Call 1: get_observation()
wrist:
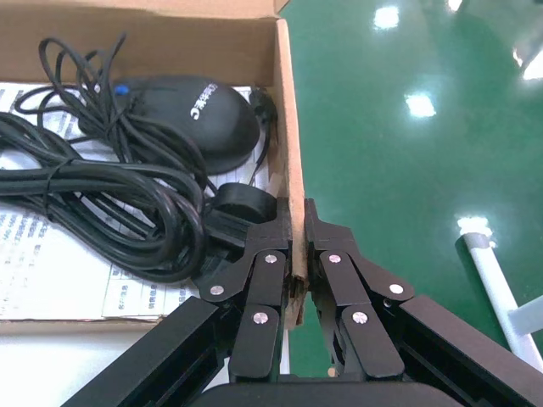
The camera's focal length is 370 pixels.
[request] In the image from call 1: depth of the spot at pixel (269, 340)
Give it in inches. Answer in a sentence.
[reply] The distance from the camera to the spot at pixel (269, 340) is 3.1 inches.
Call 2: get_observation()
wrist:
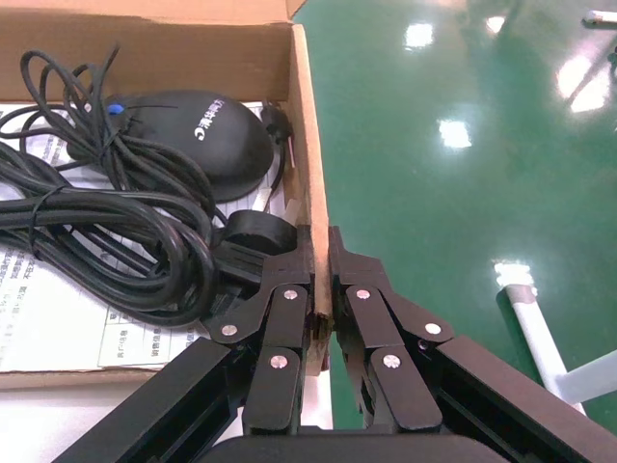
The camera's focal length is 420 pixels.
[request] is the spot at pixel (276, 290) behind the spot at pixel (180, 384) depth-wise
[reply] Yes.
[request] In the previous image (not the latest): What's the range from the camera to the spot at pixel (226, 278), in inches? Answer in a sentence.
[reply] The spot at pixel (226, 278) appears at a camera distance of 4.2 inches.
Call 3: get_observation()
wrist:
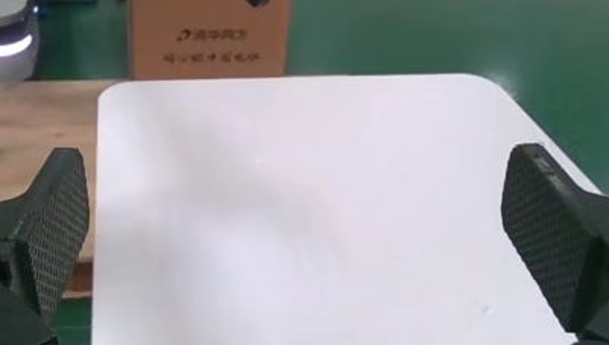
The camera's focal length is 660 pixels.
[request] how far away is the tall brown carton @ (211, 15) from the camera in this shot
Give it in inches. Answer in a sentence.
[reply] The tall brown carton @ (211, 15) is at a depth of 72.3 inches.
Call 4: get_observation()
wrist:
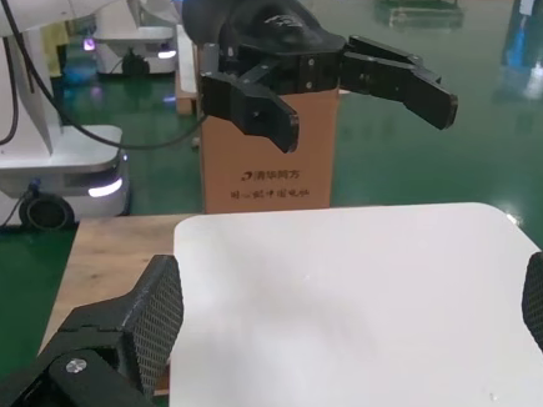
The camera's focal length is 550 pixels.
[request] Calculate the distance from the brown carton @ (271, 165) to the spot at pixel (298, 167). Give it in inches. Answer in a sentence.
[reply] Measured point to point, the brown carton @ (271, 165) and the spot at pixel (298, 167) are 3.7 inches apart.
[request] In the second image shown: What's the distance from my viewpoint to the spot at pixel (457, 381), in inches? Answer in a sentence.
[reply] Seen from the camera, the spot at pixel (457, 381) lies at a depth of 3.6 inches.
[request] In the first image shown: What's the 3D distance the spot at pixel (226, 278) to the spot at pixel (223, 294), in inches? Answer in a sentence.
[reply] The estimated distance from the spot at pixel (223, 294) to the spot at pixel (226, 278) is 0.3 inches.
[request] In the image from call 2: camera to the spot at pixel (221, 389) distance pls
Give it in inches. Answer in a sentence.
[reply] By my estimate, the spot at pixel (221, 389) is 3.6 inches from the camera.
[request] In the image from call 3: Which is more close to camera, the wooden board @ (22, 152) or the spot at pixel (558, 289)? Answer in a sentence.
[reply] Looking at the wooden board @ (22, 152) and the spot at pixel (558, 289), what sits nearer the lens is the spot at pixel (558, 289).
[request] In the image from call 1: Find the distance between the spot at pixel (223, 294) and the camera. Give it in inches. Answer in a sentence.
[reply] The z-distance from the camera to the spot at pixel (223, 294) is 3.9 inches.
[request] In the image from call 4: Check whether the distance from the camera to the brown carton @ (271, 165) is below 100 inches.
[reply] Yes.
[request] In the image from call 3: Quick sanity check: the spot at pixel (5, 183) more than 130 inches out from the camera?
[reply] No.
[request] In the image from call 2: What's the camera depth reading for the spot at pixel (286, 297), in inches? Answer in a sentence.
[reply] The camera is separated from the spot at pixel (286, 297) by 4.4 inches.
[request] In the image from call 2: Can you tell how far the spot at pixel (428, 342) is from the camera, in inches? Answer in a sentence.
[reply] The distance between the lens and the spot at pixel (428, 342) is 3.8 inches.
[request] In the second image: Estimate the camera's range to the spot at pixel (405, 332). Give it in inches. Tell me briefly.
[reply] The spot at pixel (405, 332) sits 3.9 inches from the camera.
